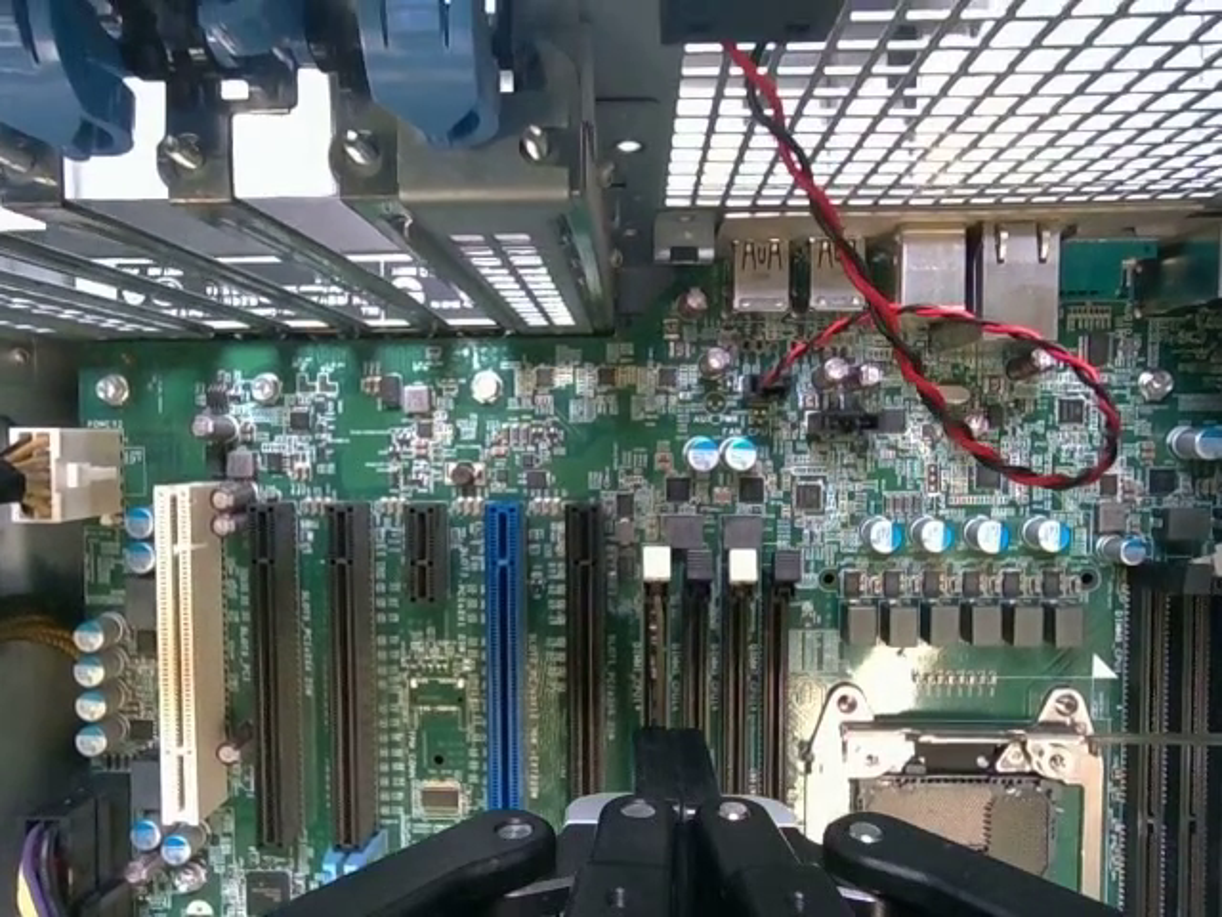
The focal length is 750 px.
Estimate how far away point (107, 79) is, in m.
0.079
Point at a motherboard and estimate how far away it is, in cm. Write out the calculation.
Location: (409, 574)
Endpoints: (88, 587), (1193, 570)
Size in the image = √((1193 - 88)² + (587 - 570)²) = 1105 px
Actual size ≈ 27.9 cm
Distance = focal length · actual size / size in the image = 750 · 27.9 / 1105 = 18.9 cm
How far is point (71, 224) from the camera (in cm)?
9.5
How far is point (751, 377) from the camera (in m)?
0.184
